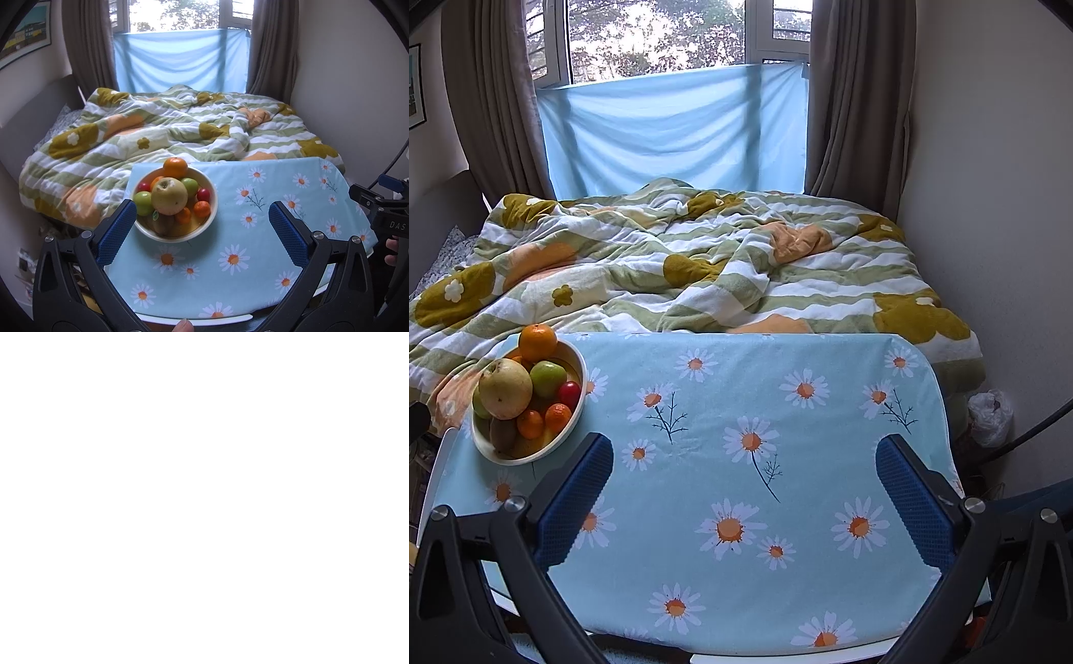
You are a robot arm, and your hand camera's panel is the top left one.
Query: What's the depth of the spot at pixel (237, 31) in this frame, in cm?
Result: 109.7
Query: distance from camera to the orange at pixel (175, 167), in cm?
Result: 35.0
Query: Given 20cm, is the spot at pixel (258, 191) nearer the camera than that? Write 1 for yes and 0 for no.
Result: 0
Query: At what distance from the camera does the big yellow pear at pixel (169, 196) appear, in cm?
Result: 26.4
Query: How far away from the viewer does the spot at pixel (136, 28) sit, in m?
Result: 1.009
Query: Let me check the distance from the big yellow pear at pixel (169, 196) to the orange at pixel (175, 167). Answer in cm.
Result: 9.7
